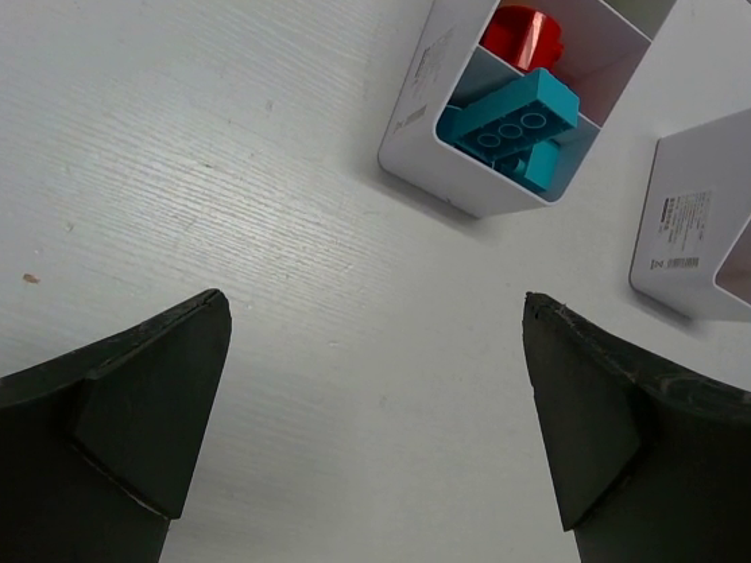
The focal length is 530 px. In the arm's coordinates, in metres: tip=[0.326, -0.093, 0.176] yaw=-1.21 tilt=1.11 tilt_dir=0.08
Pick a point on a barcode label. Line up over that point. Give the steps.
Barcode label: pixel (677, 263)
Where the gripper would land: (241, 315)
Gap right in the image: about 0.308 m
Gap up in the image: about 0.041 m
Image right, in the arm's axes = (cos(yaw), sin(yaw)) = (cos(-1.21), sin(-1.21)) = (0.353, -0.936)
Image up, in the arm's axes = (-sin(yaw), cos(yaw)) = (0.936, 0.353)
Move = gap right * image right + gap up * image up = 0.308 * (0.353, -0.936) + 0.041 * (0.936, 0.353) = (0.147, -0.274) m
Goal = tip + move = (0.326, -0.093) + (0.147, -0.274) = (0.473, -0.367) m
Length of the move = sqrt(0.147^2 + (-0.274)^2) = 0.311 m
Lined up before moving (within 0.02 m)? 0.311 >= 0.02, so no
